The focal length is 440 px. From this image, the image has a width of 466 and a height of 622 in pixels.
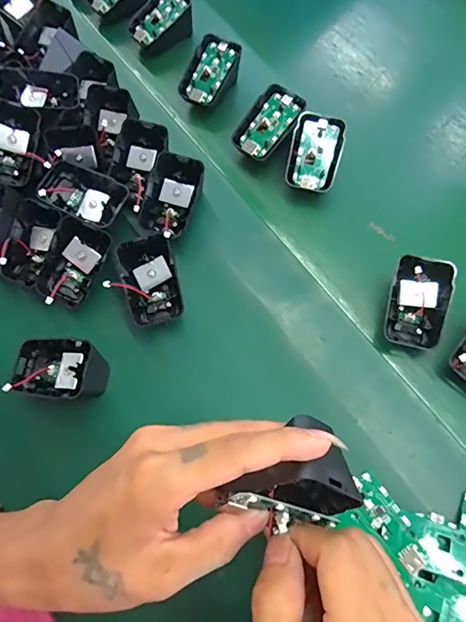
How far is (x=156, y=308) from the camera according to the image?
14.34 inches

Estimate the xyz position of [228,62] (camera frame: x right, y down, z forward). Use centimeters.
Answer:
(-0.4, -24.7, 43.3)

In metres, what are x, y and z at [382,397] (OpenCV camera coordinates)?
(0.113, 0.065, 0.335)

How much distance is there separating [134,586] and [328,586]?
86 millimetres

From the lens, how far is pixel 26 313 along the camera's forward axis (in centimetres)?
36.6

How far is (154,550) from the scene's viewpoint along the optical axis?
203mm

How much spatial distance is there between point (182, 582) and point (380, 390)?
0.199 m

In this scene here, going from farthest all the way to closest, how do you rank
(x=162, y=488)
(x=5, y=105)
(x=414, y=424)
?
(x=5, y=105), (x=414, y=424), (x=162, y=488)

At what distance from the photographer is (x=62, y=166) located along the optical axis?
373 mm

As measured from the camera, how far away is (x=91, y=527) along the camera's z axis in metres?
0.198

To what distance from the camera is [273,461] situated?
0.649 feet

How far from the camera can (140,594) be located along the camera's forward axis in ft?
0.659

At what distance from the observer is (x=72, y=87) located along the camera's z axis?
410mm

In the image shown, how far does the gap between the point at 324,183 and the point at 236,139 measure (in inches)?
3.67

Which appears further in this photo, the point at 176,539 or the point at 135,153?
the point at 135,153

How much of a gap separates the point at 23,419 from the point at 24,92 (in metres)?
0.289

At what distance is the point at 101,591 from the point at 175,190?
293mm

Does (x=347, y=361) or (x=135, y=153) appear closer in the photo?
(x=347, y=361)

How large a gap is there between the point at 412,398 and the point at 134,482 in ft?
0.749

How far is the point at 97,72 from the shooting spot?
1.362ft

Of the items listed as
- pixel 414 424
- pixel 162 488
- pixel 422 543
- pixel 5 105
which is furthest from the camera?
pixel 5 105

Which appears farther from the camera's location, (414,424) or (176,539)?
(414,424)

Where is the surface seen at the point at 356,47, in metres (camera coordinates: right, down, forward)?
(0.136, -0.290, 0.479)
